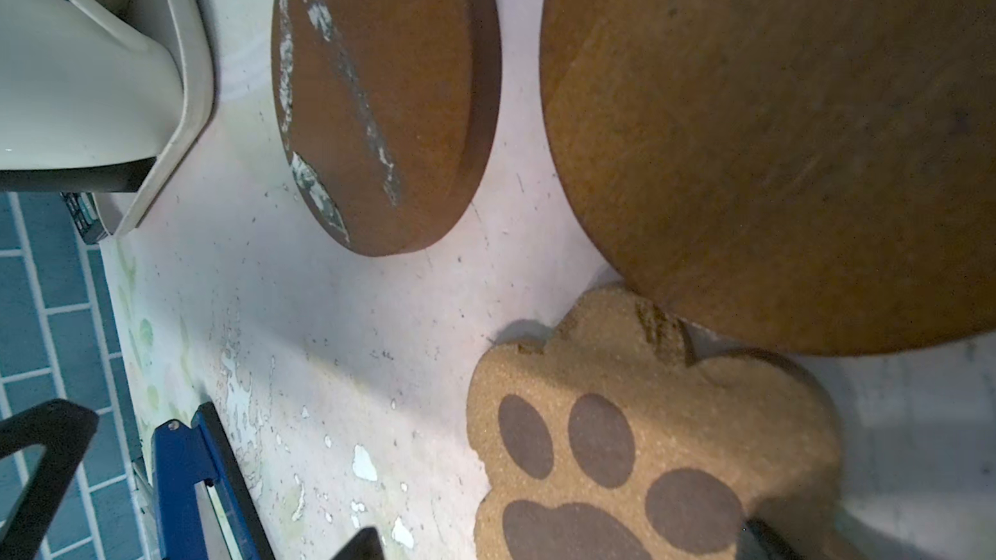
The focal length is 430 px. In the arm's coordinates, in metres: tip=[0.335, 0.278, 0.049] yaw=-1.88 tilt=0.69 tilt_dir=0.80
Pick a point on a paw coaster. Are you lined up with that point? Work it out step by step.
Paw coaster: pixel (629, 462)
Where the gripper would land, going straight down: (615, 480)
Gap right in the image: about 0.003 m
Gap up in the image: about 0.006 m
Image right, in the arm's axes = (cos(yaw), sin(yaw)) = (cos(-1.88), sin(-1.88)) = (-0.304, -0.953)
Image up, in the arm's axes = (-sin(yaw), cos(yaw)) = (0.953, -0.304)
Move = gap right * image right + gap up * image up = 0.003 * (-0.304, -0.953) + 0.006 * (0.953, -0.304) = (0.005, -0.005) m
Goal = tip + move = (0.335, 0.278) + (0.005, -0.005) = (0.340, 0.273) m
Length of the move = sqrt(0.005^2 + (-0.005)^2) = 0.007 m
Lined up (within 0.02 m)? 0.007 < 0.02, so yes
